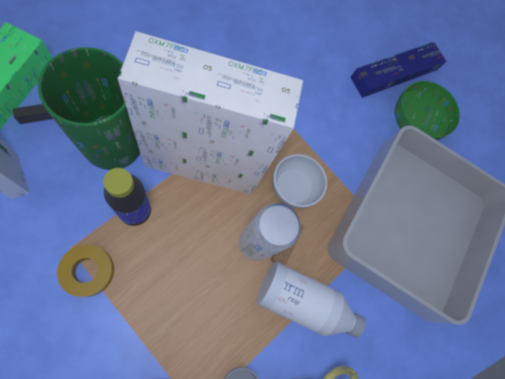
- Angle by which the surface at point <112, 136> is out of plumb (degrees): 1
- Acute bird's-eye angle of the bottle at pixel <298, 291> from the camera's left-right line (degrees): 24
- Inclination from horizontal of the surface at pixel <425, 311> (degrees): 90
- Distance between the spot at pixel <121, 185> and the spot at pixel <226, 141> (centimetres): 12.3
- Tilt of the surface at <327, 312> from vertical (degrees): 81
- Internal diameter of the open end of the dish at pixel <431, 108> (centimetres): 10.5
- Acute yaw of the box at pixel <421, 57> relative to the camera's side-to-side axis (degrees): 26
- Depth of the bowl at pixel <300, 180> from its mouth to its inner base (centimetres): 3.0
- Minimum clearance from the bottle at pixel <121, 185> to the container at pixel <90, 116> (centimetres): 4.0
